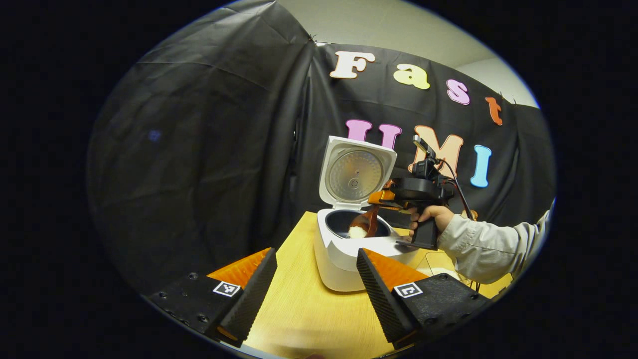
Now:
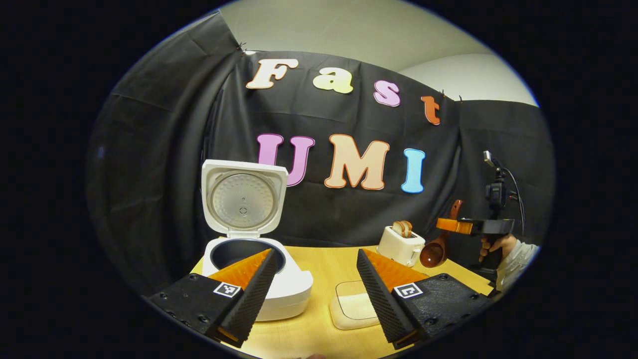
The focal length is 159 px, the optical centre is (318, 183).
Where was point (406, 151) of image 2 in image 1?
[476, 147]
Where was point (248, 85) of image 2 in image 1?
[332, 74]
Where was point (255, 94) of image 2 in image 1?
[340, 83]
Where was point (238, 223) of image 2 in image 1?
[346, 195]
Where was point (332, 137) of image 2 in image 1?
[416, 128]
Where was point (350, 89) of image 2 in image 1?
[427, 85]
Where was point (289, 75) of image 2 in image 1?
[369, 68]
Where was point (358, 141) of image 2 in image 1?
[437, 133]
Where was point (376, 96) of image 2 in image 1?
[449, 94]
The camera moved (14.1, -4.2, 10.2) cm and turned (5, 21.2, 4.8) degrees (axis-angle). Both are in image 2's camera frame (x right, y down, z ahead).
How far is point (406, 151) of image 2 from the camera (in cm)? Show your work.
In image 1: (476, 147)
Lens distortion: too large to triangulate
Estimated depth ≈ 75.7 cm
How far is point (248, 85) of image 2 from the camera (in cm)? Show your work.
In image 1: (332, 74)
Lens distortion: too large to triangulate
Estimated depth ≈ 69.4 cm
